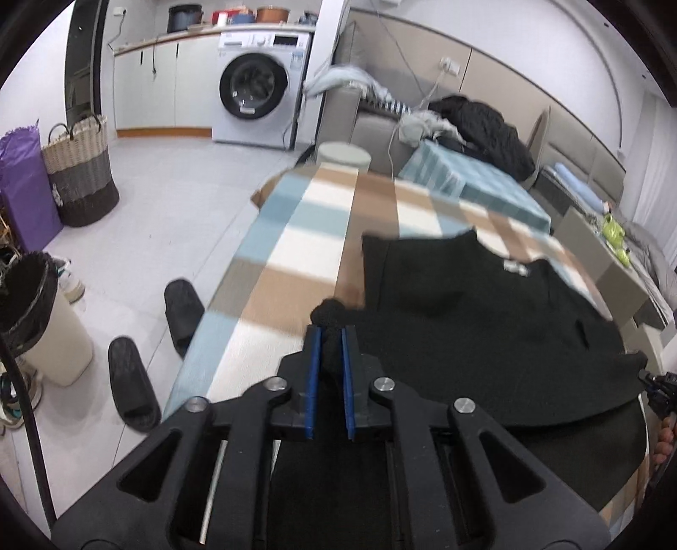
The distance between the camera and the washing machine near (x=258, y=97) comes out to 146.2 centimetres.
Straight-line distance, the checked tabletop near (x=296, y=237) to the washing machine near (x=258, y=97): 168.4 centimetres.
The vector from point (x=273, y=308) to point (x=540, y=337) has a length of 29.6 centimetres.
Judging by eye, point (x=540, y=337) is 21.9 centimetres from the camera.
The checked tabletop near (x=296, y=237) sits 27.6 centimetres from the camera.
